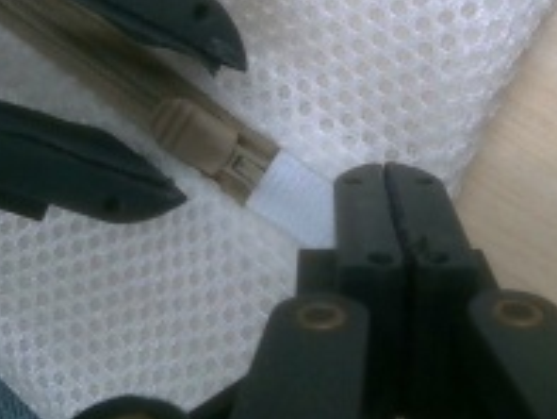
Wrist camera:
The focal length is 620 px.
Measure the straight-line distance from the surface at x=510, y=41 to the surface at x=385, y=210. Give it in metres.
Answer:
0.046 m
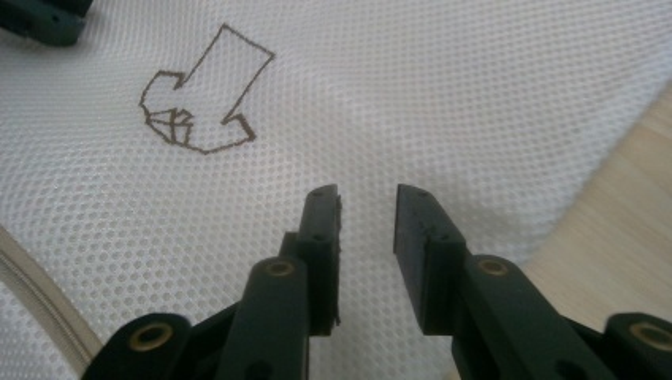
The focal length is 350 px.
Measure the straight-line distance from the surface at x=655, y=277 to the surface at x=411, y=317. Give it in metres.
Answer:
0.089 m
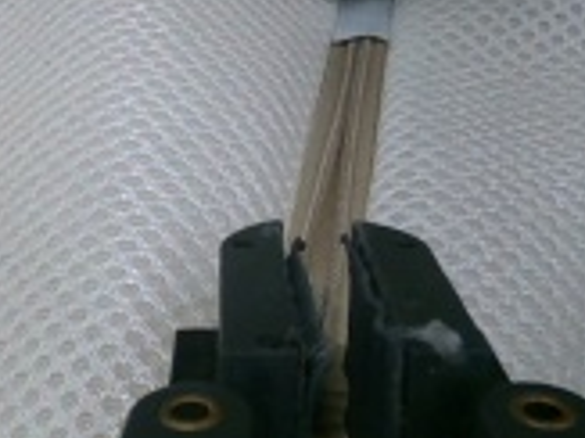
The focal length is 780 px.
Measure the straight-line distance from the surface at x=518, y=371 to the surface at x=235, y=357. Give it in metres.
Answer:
0.068 m
